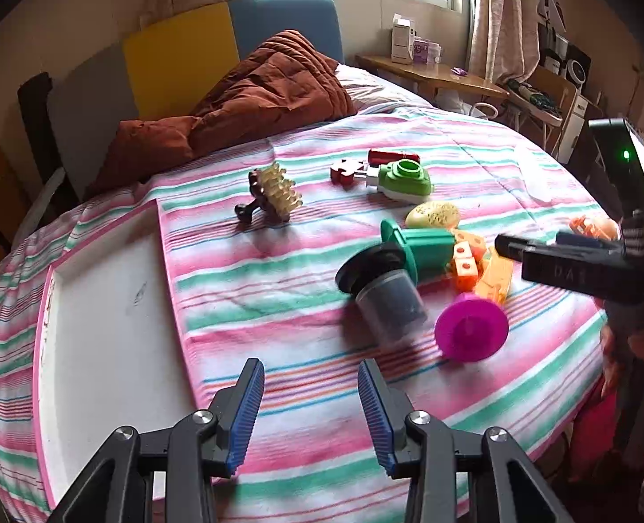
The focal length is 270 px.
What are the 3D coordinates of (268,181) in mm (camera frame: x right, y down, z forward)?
(-51, -79, 255)

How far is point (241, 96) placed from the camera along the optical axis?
0.404 meters

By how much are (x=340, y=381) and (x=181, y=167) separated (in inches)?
15.59

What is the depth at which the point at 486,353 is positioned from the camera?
6.68 inches

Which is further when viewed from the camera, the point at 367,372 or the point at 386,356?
the point at 386,356

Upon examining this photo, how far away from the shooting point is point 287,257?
0.255 metres

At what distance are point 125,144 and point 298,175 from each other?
11.25 inches

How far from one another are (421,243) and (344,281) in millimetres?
78

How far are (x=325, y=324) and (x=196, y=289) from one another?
121 millimetres

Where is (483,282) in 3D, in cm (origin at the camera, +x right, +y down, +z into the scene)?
(14.3, 1.5, 21.0)

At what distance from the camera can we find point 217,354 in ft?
0.619

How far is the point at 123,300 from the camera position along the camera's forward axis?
219 mm

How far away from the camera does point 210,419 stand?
0.224 ft

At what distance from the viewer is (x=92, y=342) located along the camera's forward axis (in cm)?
18.9

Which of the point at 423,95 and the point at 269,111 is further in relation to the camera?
the point at 423,95

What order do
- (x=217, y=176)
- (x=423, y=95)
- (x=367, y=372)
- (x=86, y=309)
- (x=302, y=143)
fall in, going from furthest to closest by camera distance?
(x=423, y=95), (x=302, y=143), (x=217, y=176), (x=86, y=309), (x=367, y=372)

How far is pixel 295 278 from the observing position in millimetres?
239

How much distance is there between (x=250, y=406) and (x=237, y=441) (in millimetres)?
20

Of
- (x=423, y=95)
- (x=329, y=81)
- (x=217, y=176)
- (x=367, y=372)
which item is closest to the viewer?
(x=367, y=372)

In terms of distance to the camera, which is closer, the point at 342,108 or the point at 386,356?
the point at 386,356

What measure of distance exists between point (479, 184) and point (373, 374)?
365 mm

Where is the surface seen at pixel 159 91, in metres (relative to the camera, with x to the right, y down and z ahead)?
(-0.528, -0.593, 0.664)

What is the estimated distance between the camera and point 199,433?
2.42 inches
